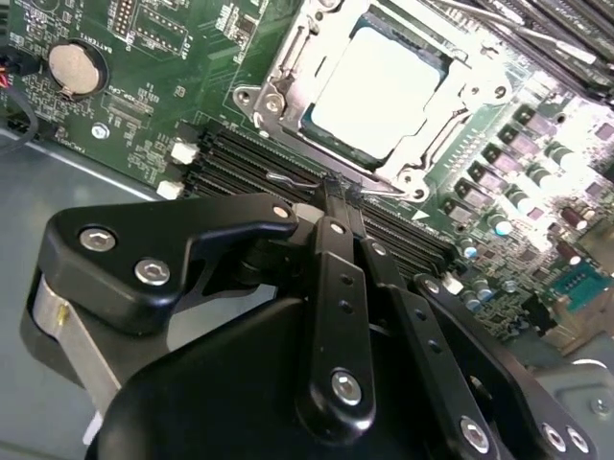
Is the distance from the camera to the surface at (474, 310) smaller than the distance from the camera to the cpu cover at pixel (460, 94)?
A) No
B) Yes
A) No
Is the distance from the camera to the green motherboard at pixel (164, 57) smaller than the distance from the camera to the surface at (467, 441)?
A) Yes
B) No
B) No
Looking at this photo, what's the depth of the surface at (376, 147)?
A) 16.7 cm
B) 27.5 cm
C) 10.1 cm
A) 16.7 cm
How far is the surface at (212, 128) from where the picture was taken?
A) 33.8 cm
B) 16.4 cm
B) 16.4 cm
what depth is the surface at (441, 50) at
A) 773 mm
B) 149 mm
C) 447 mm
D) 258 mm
B) 149 mm
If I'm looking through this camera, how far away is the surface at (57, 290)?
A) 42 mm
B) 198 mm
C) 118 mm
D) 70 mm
D) 70 mm
